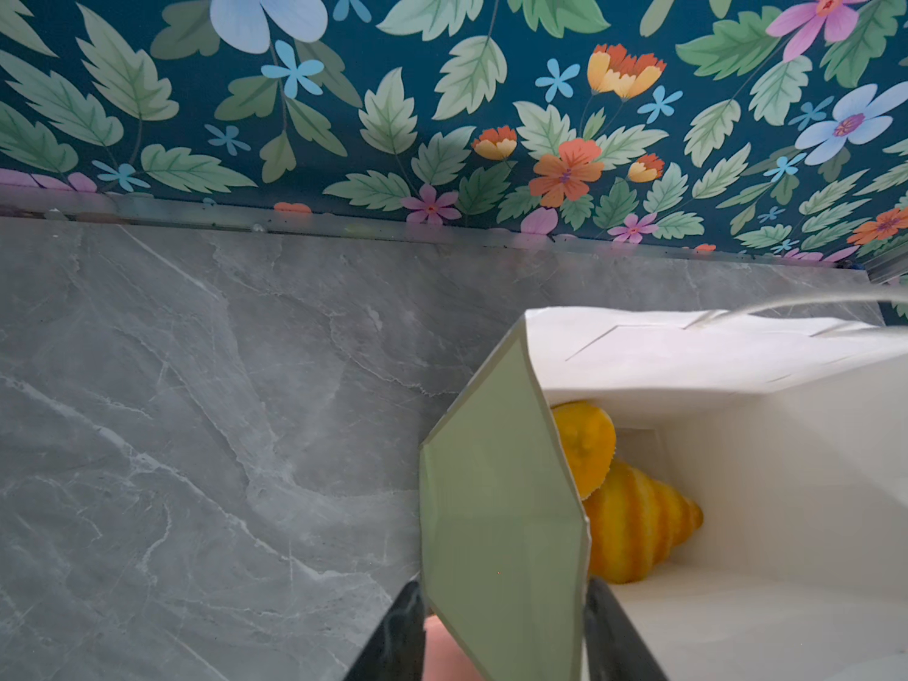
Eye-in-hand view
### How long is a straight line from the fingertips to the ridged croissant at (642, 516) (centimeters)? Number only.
21

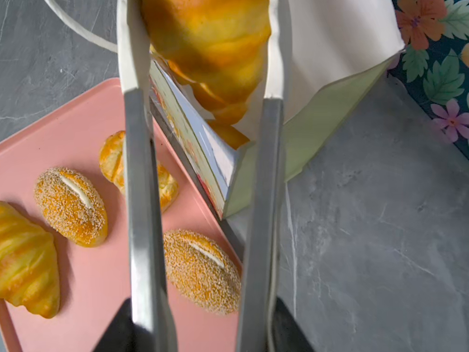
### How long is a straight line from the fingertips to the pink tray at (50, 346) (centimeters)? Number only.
37

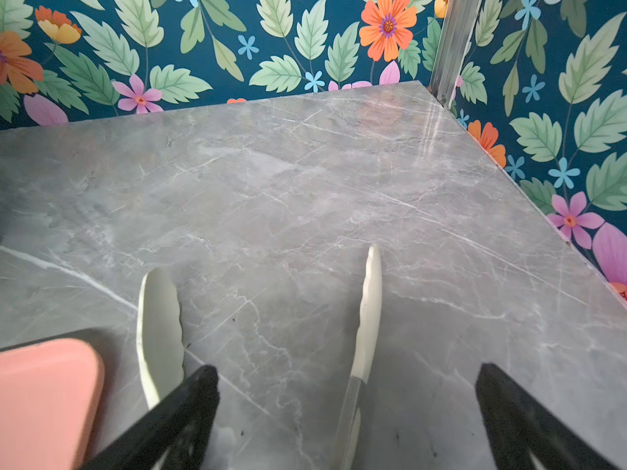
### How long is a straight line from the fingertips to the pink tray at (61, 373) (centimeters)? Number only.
20

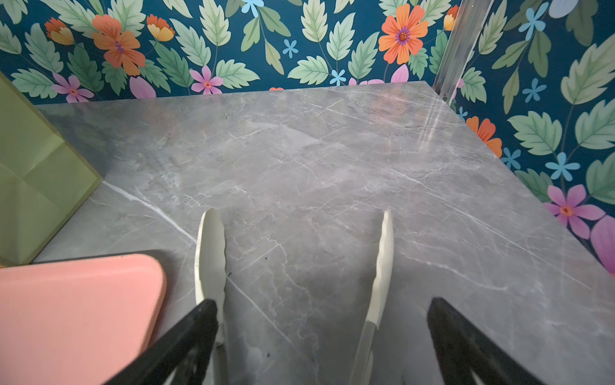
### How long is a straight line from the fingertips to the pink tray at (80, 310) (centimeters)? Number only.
20

